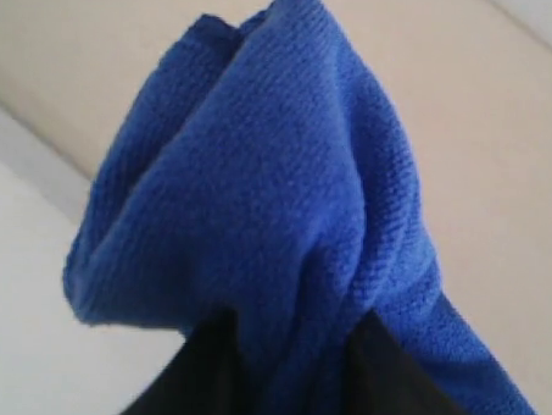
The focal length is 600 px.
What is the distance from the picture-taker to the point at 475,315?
9.01 inches

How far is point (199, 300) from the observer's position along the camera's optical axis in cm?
9.5

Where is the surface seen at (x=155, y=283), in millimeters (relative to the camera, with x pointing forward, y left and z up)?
(94, 19, -12)

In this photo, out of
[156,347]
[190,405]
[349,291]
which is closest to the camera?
[190,405]

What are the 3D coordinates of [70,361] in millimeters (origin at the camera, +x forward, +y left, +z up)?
(220, 73, -54)

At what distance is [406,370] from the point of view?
0.271ft

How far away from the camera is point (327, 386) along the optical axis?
0.095 meters

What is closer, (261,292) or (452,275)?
(261,292)

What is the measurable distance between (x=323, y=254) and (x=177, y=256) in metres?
0.022

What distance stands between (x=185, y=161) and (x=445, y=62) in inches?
6.95

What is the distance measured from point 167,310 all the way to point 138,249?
1.2cm

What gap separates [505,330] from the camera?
22.9cm

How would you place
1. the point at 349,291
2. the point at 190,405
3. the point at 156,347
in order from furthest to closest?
1. the point at 156,347
2. the point at 349,291
3. the point at 190,405

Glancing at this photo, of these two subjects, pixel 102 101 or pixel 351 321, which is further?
pixel 102 101

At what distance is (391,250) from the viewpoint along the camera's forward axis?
0.098m

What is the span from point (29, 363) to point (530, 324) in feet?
0.603

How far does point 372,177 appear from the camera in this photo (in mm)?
100

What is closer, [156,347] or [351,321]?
[351,321]

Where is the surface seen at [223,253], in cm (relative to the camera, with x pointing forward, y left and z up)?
(9.1, 0.8, -0.7)

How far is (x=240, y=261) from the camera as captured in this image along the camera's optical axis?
0.091 meters

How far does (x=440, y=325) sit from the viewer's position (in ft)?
0.381

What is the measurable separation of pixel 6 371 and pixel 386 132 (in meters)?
0.177

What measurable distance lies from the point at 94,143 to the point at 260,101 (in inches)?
5.94
